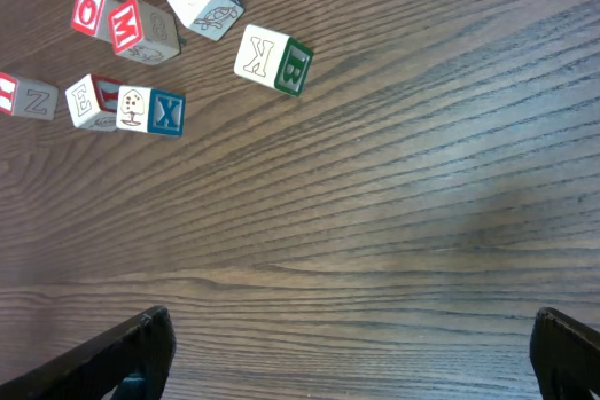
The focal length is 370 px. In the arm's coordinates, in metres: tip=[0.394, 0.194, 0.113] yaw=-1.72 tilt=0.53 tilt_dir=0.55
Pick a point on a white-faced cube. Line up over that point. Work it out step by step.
White-faced cube: at (207, 6)
Spot straight below the gripper: (426, 248)
Offset right in the picture ≈ -0.131 m
Offset up in the picture ≈ 0.144 m
Picture right, in the arm's axes = (cos(yaw), sin(yaw)) = (cos(-1.72), sin(-1.72)) = (-0.149, -0.989)
Picture up, in the arm's axes = (-sin(yaw), cos(yaw)) = (0.989, -0.149)
Move = offset right * picture right + offset up * picture up = -0.131 * (-0.149, -0.989) + 0.144 * (0.989, -0.149) = (0.162, 0.108) m
Target = tip + move = (0.394, 0.194) + (0.162, 0.108) = (0.556, 0.302) m
Distance to move = sqrt(0.162^2 + 0.108^2) = 0.195 m
Already lined up (within 0.02 m)? 0.195 >= 0.02, so no
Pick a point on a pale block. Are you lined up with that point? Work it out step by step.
Pale block: at (25, 97)
Spot straight below the gripper: (426, 248)
Offset right in the picture ≈ -0.328 m
Offset up in the picture ≈ 0.105 m
Picture right, in the arm's axes = (cos(yaw), sin(yaw)) = (cos(-1.72), sin(-1.72)) = (-0.149, -0.989)
Picture up, in the arm's axes = (-sin(yaw), cos(yaw)) = (0.989, -0.149)
Move = offset right * picture right + offset up * picture up = -0.328 * (-0.149, -0.989) + 0.105 * (0.989, -0.149) = (0.153, 0.309) m
Target = tip + move = (0.394, 0.194) + (0.153, 0.309) = (0.547, 0.503) m
Distance to move = sqrt(0.153^2 + 0.309^2) = 0.345 m
Lined up (within 0.02 m)? 0.345 >= 0.02, so no
